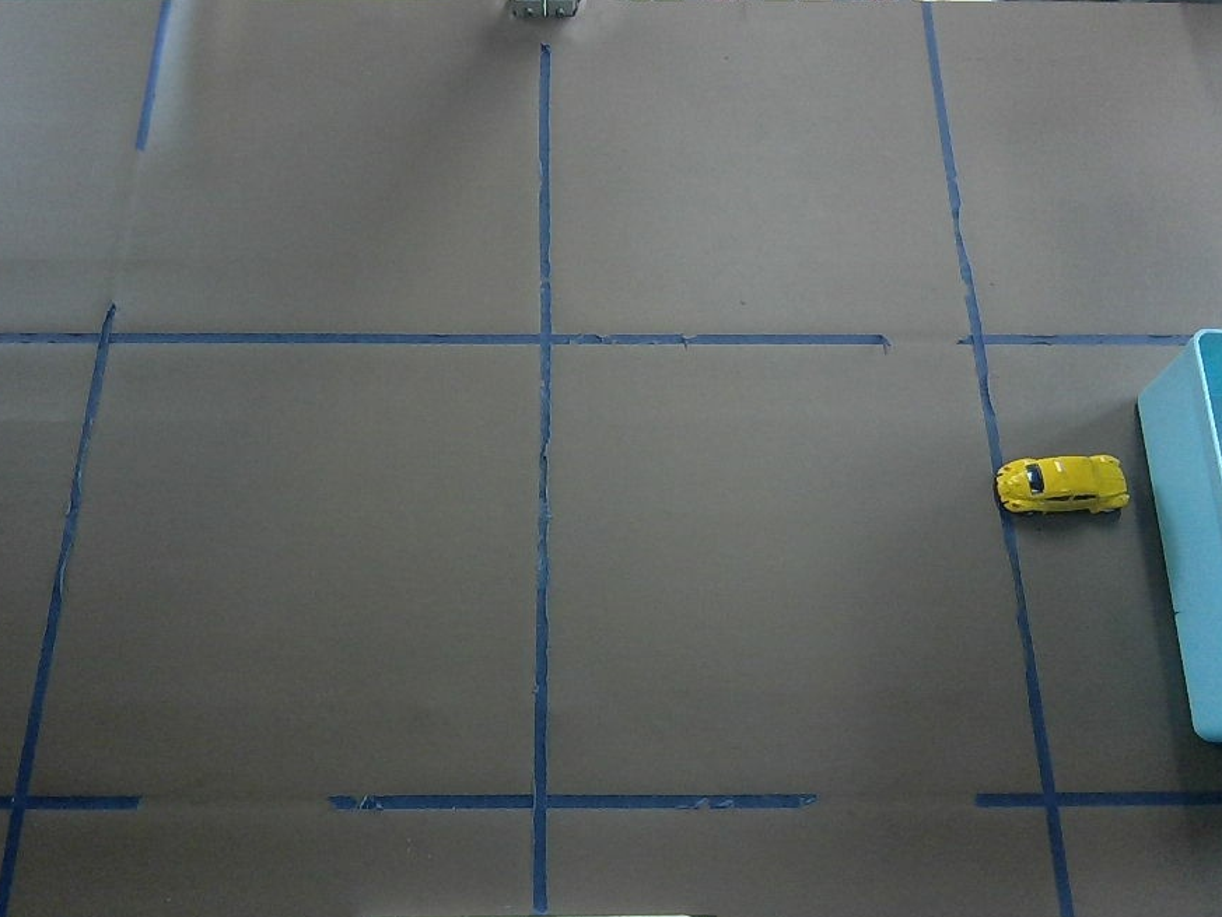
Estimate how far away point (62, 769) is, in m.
0.761
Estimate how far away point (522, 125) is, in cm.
98.1
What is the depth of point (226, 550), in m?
0.824
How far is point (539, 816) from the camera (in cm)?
75.4
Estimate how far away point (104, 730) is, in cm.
77.0
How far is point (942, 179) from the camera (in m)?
0.971
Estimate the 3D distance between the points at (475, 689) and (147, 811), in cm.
26.5
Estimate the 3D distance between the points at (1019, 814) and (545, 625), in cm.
39.6
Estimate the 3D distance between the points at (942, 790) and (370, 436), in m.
0.552
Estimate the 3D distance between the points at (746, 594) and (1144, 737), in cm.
33.2
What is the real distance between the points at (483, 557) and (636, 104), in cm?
49.5
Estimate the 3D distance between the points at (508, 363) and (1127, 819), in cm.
62.4
